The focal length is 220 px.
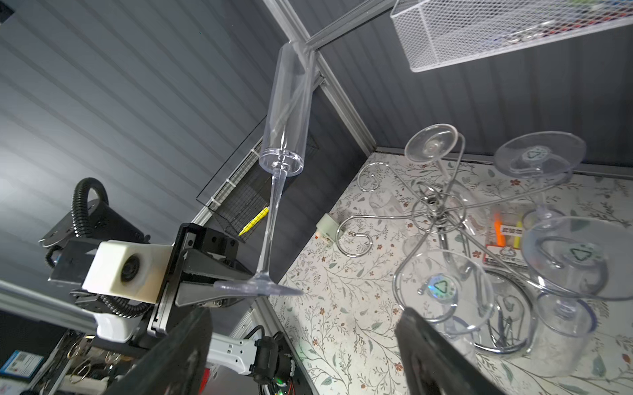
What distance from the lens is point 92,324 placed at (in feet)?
2.004

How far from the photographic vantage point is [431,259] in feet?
0.739

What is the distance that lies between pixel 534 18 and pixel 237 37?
67.2cm

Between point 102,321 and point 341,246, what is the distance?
2.038ft

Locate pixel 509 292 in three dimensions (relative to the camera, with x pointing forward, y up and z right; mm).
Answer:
(442, -166, 359)

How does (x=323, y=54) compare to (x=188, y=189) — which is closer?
(x=188, y=189)

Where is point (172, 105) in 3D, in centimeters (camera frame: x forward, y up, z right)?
(60.6, 24.5, -40.7)

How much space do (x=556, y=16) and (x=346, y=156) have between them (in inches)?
28.03

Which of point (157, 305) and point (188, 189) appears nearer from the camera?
point (157, 305)

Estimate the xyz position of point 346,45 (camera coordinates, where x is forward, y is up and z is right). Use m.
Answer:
(0.669, 0.429, 0.087)

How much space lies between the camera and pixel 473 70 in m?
0.506

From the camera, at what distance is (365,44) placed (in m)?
0.625

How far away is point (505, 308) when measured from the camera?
0.434 m

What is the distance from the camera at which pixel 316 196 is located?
94.0 cm

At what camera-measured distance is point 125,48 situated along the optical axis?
52.8 centimetres

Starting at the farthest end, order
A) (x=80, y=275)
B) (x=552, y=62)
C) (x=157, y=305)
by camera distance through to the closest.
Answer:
(x=552, y=62), (x=157, y=305), (x=80, y=275)

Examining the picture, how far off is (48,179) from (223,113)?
0.450 meters

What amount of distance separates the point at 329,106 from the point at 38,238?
36.51 inches

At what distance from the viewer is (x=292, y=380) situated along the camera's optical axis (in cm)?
61.0

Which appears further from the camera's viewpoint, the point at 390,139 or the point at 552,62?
the point at 390,139

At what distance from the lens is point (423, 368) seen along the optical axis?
0.084 m

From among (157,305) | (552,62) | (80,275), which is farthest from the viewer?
(552,62)

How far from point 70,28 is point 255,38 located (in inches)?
17.22
